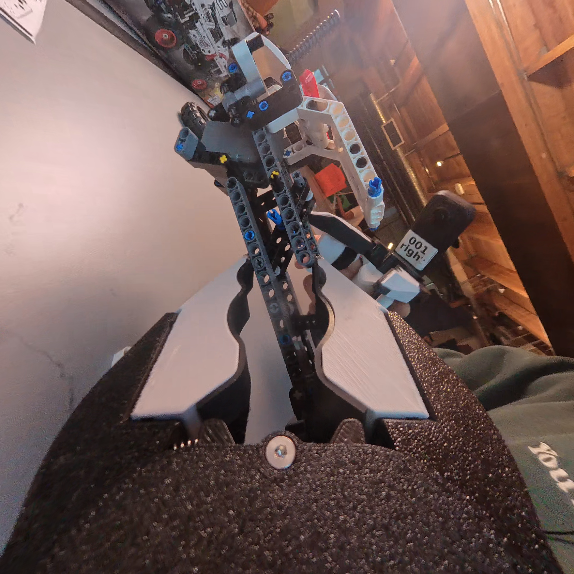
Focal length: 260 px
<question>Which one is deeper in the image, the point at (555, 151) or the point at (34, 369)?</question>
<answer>the point at (555, 151)</answer>
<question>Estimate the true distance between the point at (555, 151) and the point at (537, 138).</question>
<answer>27.2 cm</answer>
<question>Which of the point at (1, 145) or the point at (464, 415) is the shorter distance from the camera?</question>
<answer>the point at (464, 415)</answer>
